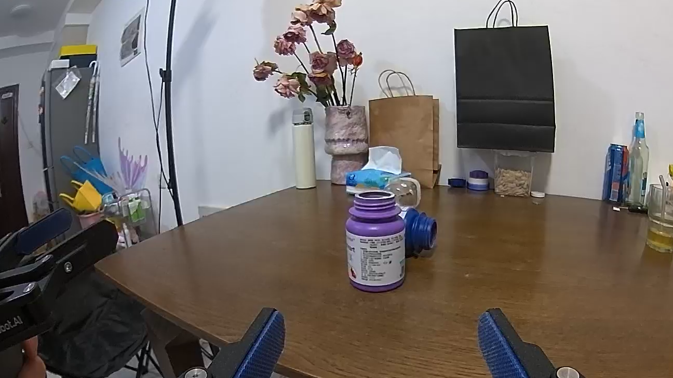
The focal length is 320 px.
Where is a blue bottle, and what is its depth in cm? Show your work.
Position in the image: (419, 233)
Edge pixels: (420, 212), (420, 254)
Span in pixels = 254 - 212 = 42 px
Real span ~ 5.6 cm
Distance = focal length * real span / span in pixels = 320 * 5.6 / 42 = 42.7 cm
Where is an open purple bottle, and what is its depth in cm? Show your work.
Position in the image: (376, 249)
Edge pixels: (375, 190), (375, 292)
Span in pixels = 292 - 190 = 102 px
Real span ~ 10.8 cm
Distance = focal length * real span / span in pixels = 320 * 10.8 / 102 = 33.9 cm
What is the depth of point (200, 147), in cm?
129.0
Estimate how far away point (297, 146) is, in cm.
88.0
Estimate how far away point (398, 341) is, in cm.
25.2
